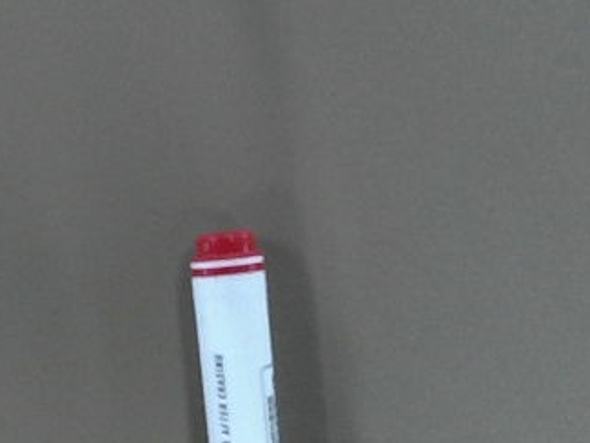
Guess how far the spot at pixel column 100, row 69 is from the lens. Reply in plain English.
Depth: 18.3 cm.

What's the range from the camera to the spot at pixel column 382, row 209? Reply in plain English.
It's 18.8 cm away.

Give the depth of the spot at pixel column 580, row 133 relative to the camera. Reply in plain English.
The depth is 19.1 cm.

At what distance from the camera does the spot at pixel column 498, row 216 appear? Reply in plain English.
Roughly 19.0 cm.

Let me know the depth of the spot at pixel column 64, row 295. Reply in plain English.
It's 18.2 cm away.

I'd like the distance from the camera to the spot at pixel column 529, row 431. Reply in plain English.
Close to 19.0 cm.

